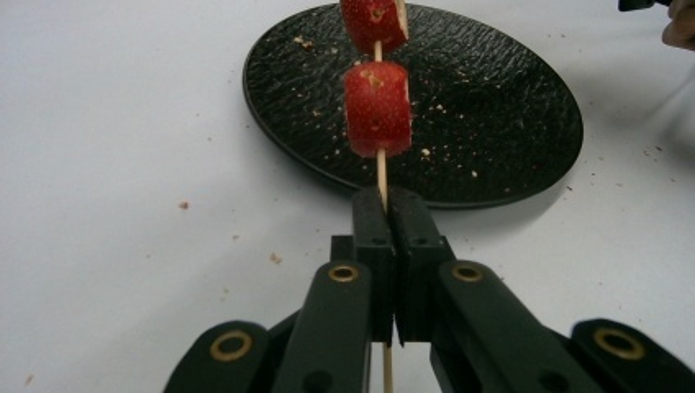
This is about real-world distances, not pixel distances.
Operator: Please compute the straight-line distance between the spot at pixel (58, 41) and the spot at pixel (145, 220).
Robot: It comes to 18.2 cm.
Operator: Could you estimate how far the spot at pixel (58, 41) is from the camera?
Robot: Its depth is about 24.9 cm.
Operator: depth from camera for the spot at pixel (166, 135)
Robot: Looks like 20.2 cm.
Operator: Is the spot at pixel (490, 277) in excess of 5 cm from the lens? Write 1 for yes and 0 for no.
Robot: 1
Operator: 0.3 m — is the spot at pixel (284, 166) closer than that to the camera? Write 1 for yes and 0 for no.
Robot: 1
